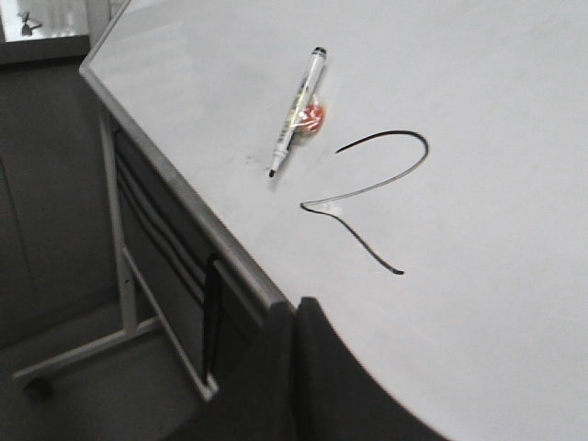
**I need to know: is the spot at pixel x=277, y=76 nearer the camera than the spot at pixel x=121, y=354 is? Reply YES or NO.**
YES

**How far is the spot at pixel x=56, y=91 from where the picture was taken, in cm? Number only.**
93.1

**Check whether the distance from the camera to the spot at pixel x=153, y=355 is below 90 cm. Reply YES or NO.**
NO

**I need to know: is the spot at pixel x=573, y=316 over 19 cm from the camera? Reply YES or NO.**
YES

**Of the spot at pixel x=79, y=137 and the spot at pixel x=333, y=27, which sits deeper in the scene?**
spot at pixel x=79, y=137

**How far are the spot at pixel x=333, y=27 and the spot at pixel x=573, y=316 from each other, in cm? Number only.**
34.7

**Taking depth into account, what's the distance between the spot at pixel x=79, y=137 and the spot at pixel x=153, y=355, in cm? Number only.**
63.6

**Measure the spot at pixel x=121, y=354 to the spot at pixel x=277, y=76, straight line. Use cm. Number only.**
106.0

